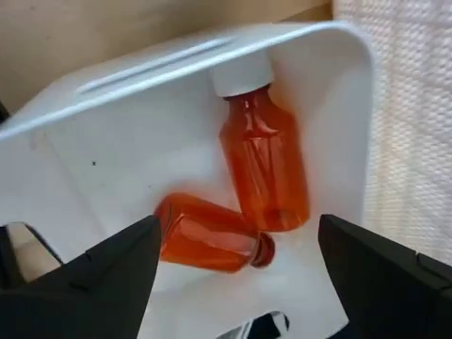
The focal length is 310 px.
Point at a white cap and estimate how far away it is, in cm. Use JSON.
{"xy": [242, 74], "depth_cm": 15.5}
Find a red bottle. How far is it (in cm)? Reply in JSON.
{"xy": [210, 240], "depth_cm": 18.6}
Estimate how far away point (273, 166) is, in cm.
17.4
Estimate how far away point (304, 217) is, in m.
0.192
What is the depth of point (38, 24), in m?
0.136
